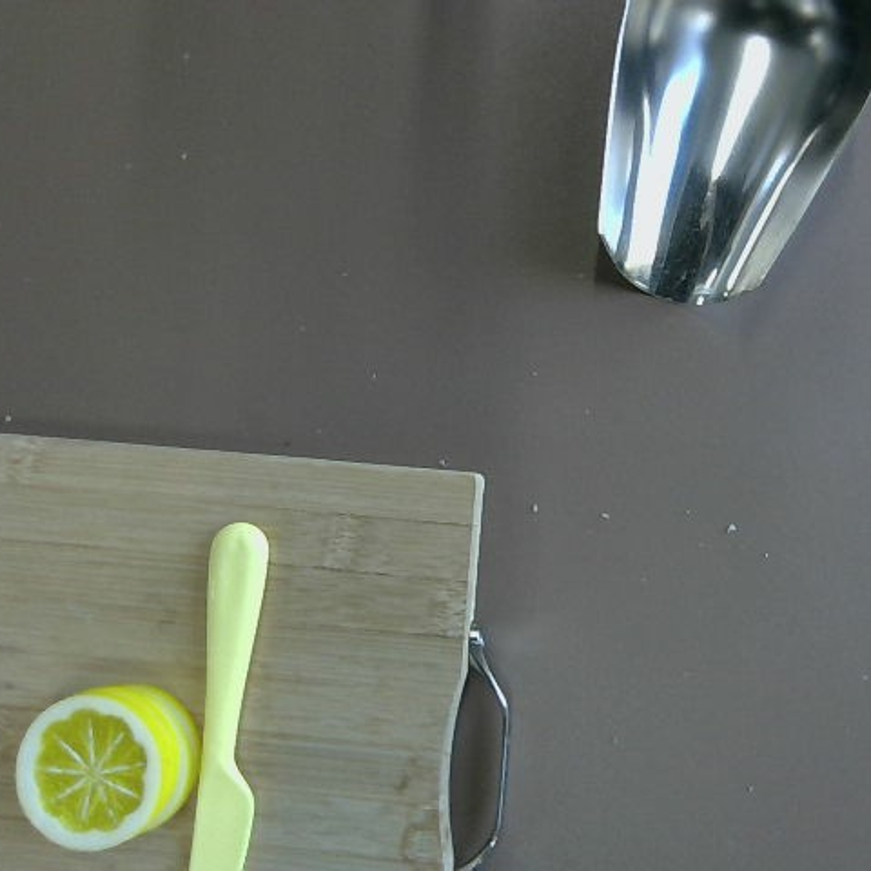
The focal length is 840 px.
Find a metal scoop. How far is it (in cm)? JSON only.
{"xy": [735, 135], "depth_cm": 32.7}
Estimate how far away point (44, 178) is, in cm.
35.9
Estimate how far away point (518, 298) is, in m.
0.351
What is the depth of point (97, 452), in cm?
33.9
